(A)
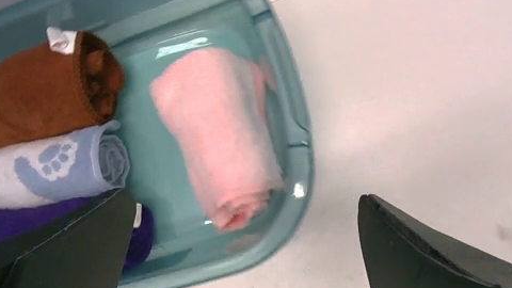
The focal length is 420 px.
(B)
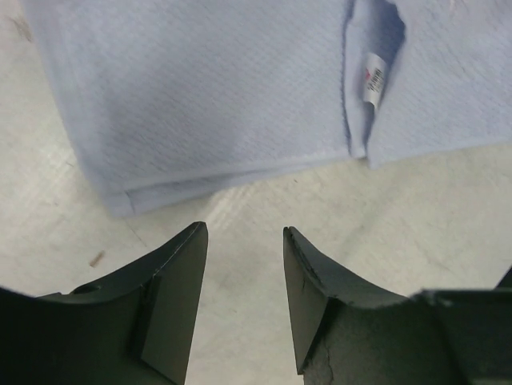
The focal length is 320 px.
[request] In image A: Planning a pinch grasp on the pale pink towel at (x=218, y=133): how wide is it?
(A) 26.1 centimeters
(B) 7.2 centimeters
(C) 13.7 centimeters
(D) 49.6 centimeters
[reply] (B)
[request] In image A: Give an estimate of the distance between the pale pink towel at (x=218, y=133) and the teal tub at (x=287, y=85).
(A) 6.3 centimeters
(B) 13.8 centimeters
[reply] (A)
